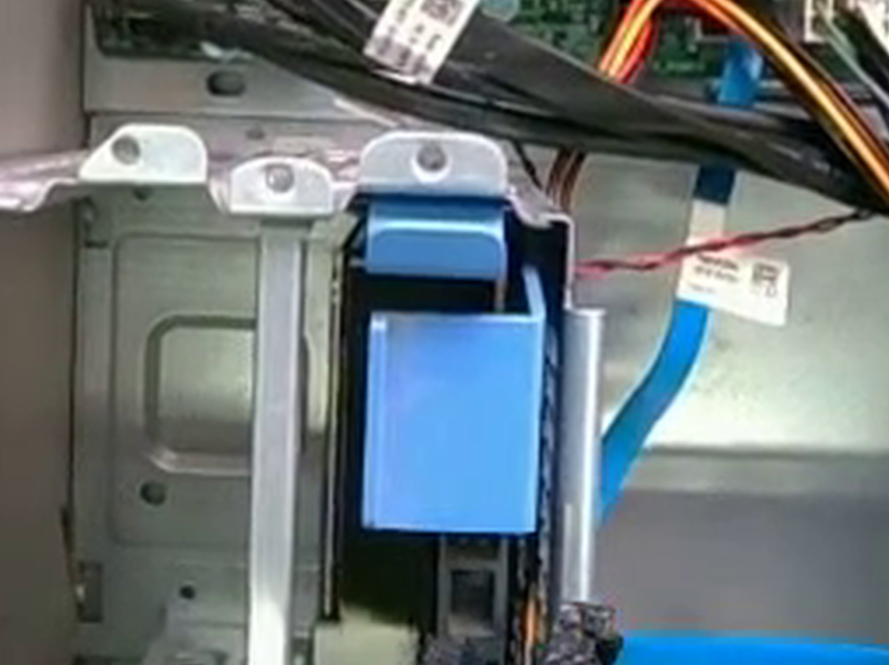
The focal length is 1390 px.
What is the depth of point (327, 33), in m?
0.245
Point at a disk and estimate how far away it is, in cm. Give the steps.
Location: (453, 530)
Edges: (450, 533), (455, 312)
Apparent size = √((455 − 450)² + (533 − 312)²) = 221 px
Physical size ≈ 2.6 cm
Distance from the camera = focal length × physical size / apparent size = 1390 × 2.6 / 221 = 16.4 cm
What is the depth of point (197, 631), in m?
0.319
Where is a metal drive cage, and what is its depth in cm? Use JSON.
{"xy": [204, 456], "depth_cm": 32.1}
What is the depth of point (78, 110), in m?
0.302
